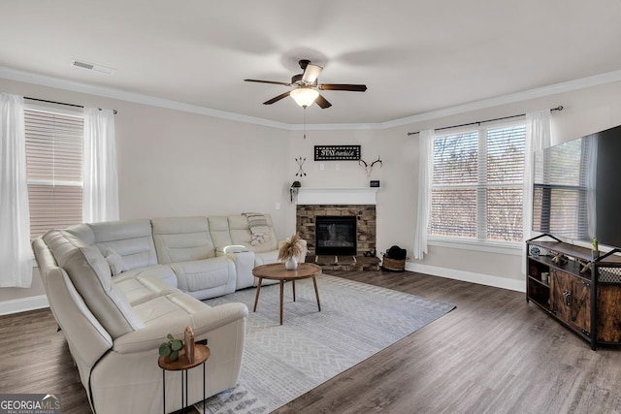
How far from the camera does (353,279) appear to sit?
4.99 metres

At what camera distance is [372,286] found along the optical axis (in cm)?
459

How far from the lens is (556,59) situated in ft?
10.5

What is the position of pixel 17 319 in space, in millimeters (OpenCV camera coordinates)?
(-3163, 1217, 3406)

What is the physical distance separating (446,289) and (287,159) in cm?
361

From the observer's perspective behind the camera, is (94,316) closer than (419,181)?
Yes

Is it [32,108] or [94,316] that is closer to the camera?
[94,316]

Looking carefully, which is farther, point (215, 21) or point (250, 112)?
point (250, 112)

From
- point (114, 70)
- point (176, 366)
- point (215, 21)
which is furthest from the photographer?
point (114, 70)

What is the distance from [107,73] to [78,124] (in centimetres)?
91

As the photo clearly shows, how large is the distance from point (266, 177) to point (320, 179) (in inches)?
41.0

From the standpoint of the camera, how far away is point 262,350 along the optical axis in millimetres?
2701

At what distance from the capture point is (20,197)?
3.55 meters

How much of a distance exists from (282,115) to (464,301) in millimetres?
3973

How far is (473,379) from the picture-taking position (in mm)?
2268

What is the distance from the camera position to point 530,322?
10.8ft

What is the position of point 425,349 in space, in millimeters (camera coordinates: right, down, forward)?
(997, 1237, 2732)

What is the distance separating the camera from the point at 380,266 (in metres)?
5.77

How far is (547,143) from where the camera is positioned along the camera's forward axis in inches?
156

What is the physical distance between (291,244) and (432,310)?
1.79 meters

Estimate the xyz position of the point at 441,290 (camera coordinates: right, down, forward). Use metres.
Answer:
(1.83, 1.17, 4.42)

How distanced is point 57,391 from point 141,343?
1.11 metres

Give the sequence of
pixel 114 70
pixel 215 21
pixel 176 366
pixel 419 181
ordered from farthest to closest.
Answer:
pixel 419 181 > pixel 114 70 > pixel 215 21 > pixel 176 366
